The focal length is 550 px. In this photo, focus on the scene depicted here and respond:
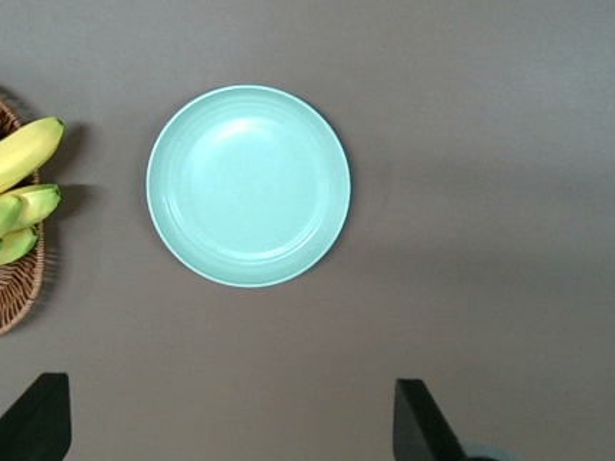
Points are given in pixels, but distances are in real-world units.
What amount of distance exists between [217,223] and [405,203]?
191 mm

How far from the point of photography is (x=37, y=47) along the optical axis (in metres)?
0.52

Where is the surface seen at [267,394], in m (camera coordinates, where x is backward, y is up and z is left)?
(-0.611, -0.178, 0.045)

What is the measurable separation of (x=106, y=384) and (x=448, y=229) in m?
0.41

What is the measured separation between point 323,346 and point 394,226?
5.86 inches

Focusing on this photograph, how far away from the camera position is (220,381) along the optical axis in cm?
60.7

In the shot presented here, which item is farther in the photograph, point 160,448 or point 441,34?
point 160,448

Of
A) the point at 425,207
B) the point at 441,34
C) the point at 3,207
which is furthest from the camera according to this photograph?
the point at 425,207

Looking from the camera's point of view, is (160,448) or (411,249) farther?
(160,448)

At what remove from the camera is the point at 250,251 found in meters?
0.57

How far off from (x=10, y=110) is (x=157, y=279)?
22.1cm

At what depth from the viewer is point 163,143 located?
52.5cm

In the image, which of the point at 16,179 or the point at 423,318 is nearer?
the point at 16,179

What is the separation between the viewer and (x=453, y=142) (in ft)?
1.81

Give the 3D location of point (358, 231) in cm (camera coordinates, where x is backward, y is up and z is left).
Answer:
(-57.1, -0.1, -5.1)

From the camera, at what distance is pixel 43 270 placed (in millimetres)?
575

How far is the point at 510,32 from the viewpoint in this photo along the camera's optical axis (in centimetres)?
52.9

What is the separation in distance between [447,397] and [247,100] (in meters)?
0.38

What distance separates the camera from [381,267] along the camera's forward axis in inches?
22.84

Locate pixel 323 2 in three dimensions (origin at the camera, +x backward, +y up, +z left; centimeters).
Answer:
(-51.8, 21.8, -1.5)

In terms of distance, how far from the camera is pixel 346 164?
0.53 meters

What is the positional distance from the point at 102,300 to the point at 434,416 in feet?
1.69

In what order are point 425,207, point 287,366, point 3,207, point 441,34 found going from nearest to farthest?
1. point 3,207
2. point 441,34
3. point 425,207
4. point 287,366
